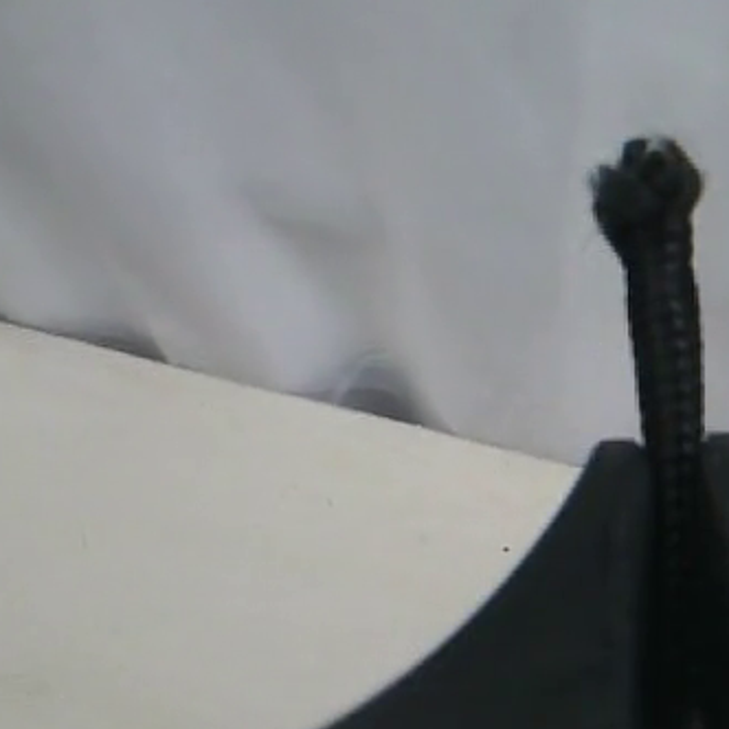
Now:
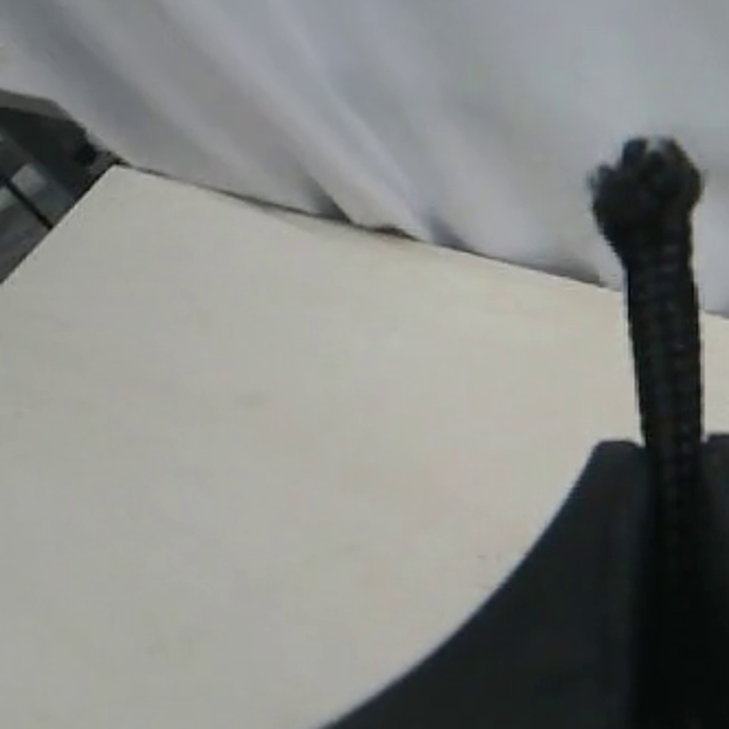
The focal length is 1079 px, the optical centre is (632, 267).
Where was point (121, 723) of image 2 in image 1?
out of view
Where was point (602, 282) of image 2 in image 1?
[164, 356]
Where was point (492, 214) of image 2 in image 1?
[25, 272]
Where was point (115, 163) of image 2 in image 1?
out of view
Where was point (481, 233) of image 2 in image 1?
[11, 295]
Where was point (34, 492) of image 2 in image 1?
out of view
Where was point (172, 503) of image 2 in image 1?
out of view
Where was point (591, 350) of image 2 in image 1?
[143, 436]
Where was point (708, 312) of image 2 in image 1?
[289, 392]
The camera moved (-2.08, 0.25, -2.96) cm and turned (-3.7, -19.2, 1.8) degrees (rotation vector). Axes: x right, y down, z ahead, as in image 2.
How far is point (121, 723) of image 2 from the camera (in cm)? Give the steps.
In image 1: out of view, so can't triangulate
Depth ≈ 47.5 cm
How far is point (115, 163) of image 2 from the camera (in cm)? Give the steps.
In image 1: out of view, so can't triangulate
Depth ≈ 78.3 cm
